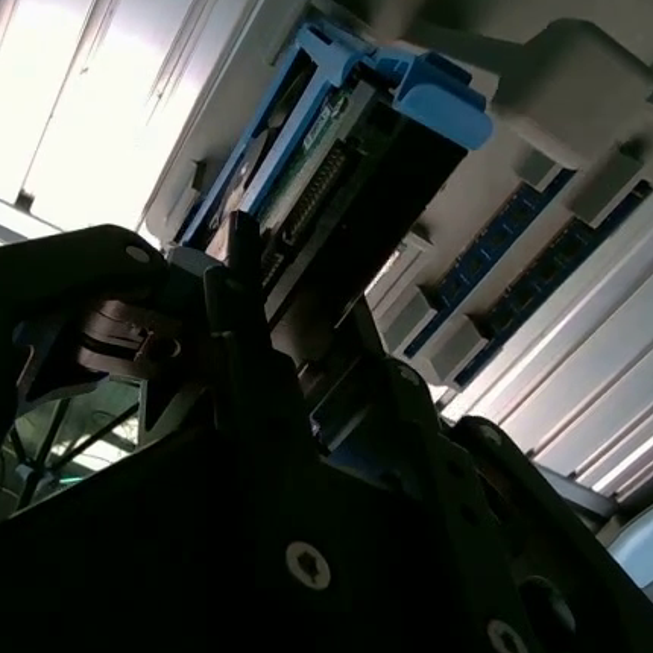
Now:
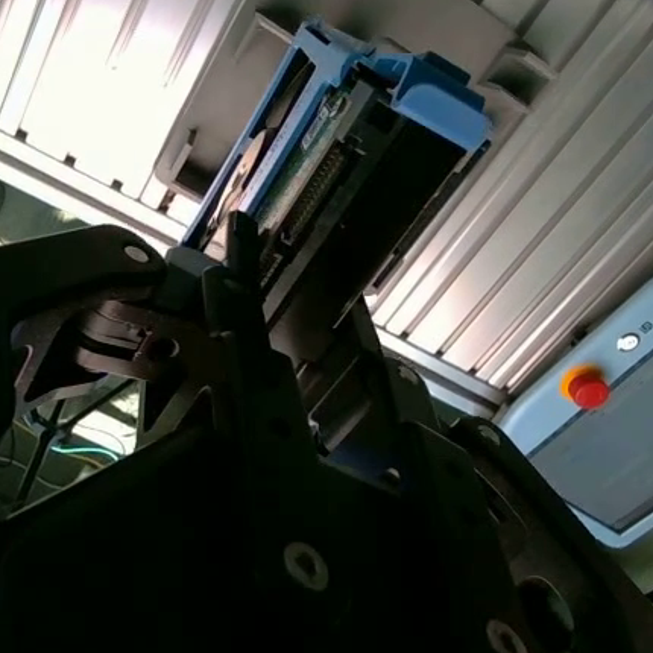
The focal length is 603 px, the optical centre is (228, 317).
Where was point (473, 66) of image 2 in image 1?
[624, 68]
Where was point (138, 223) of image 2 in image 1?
hidden
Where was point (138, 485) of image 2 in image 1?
on the gripper
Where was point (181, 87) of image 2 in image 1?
[184, 99]
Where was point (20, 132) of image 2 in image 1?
out of view
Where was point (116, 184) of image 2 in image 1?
hidden
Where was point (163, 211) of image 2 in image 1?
hidden
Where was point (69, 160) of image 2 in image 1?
[22, 201]
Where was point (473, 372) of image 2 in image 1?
[571, 476]
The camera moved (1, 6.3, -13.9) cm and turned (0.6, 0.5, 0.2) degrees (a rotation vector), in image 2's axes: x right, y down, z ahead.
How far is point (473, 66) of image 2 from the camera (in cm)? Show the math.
Same point in image 1: (624, 68)
Lens distortion: small
With the camera's turn undone = (624, 68) rotated by (-0.6, -0.5, -0.2) degrees = (614, 75)
Parallax in x = 614 - 473 = 141 px
Pixels from centre = 614 - 228 = 386 px
Depth = (focal length * move right - pixels from centre * move ahead) / parallax = (603 * 1 - 386 * (-13.9)) / 141 = (603 - (-5365.4)) / 141 = 5968.4 / 141 = 42.3 cm
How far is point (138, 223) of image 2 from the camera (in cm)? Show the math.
Same point in image 1: hidden, so can't triangulate
Estimated depth ~ 48.4 cm
